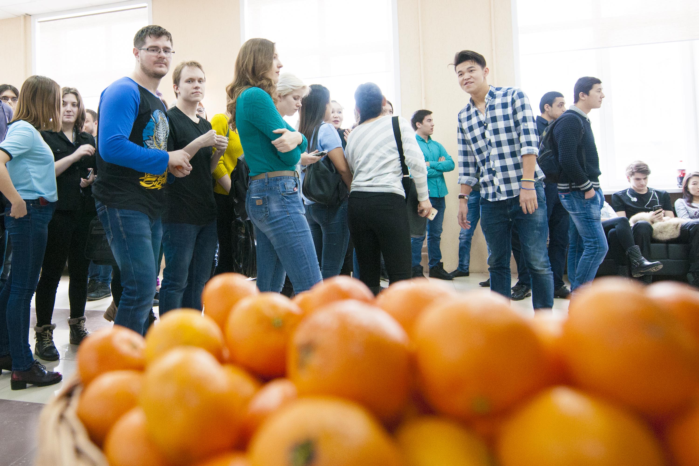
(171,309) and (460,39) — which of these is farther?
(460,39)

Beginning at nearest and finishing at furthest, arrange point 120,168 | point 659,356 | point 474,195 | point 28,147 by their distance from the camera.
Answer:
point 659,356, point 120,168, point 28,147, point 474,195

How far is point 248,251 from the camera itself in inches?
88.3

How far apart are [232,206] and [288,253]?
905mm

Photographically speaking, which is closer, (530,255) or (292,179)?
(292,179)

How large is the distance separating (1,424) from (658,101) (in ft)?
21.0

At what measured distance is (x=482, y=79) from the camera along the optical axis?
7.22 ft

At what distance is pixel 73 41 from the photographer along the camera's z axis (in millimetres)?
6066

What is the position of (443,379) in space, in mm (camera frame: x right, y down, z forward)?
(76, 119, 362)

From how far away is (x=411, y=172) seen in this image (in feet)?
6.40

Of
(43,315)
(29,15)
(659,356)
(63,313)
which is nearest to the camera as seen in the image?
(659,356)

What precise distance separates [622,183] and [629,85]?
1129 millimetres

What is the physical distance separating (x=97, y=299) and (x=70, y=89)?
212 centimetres

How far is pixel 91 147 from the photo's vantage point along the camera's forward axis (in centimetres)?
225

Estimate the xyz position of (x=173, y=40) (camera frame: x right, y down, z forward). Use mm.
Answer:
(-2241, -2451, 5695)

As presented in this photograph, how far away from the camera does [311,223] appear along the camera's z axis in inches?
98.7

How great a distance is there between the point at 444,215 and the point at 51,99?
3863mm

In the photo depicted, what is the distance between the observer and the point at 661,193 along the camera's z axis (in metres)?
4.32

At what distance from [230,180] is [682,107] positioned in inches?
213

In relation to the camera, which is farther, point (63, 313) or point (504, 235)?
point (63, 313)

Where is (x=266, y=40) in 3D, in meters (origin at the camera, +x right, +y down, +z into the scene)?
(-0.33, -0.76, 1.76)

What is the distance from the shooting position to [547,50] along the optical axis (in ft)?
16.6

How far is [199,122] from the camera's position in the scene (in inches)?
80.3
